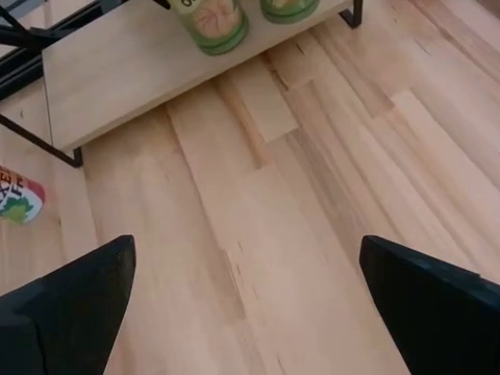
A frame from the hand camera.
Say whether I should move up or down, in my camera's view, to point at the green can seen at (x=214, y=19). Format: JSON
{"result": "up"}
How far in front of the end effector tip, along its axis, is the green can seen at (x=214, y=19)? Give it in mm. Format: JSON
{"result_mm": 316}
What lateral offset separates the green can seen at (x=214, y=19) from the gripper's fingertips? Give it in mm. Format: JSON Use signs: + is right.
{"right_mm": -19}
